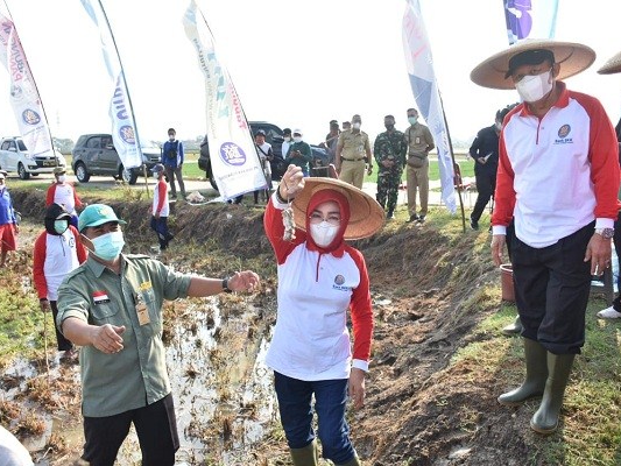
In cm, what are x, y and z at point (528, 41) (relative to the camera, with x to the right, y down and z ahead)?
(115, -101, 295)

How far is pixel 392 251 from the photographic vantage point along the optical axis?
31.3 ft

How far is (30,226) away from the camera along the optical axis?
15.9 meters

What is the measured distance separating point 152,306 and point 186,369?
316cm

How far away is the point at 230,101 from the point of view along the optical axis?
870 cm

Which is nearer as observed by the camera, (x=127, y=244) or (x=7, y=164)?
(x=127, y=244)

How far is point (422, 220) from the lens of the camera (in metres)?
10.1

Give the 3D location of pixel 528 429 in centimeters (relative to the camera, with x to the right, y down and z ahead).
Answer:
(119, 107, 305)

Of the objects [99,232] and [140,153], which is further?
[140,153]

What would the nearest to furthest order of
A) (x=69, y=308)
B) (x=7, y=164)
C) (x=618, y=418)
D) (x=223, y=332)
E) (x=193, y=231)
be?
(x=69, y=308) < (x=618, y=418) < (x=223, y=332) < (x=193, y=231) < (x=7, y=164)

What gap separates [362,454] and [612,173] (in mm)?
2440

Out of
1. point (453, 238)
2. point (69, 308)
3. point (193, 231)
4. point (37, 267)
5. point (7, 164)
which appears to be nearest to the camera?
point (69, 308)

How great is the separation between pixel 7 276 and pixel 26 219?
8.39 m

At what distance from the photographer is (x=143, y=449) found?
9.85 feet

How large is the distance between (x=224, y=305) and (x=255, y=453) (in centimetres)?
423

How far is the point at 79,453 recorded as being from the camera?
14.3 ft

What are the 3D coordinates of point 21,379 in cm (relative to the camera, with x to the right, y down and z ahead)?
(-302, 153, 571)

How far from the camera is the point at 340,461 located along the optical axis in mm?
2756

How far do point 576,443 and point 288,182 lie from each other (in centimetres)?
201

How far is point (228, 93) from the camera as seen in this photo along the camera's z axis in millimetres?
8755

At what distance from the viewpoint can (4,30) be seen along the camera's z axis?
13576mm

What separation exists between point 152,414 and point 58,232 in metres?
2.72

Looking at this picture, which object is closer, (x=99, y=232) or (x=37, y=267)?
(x=99, y=232)
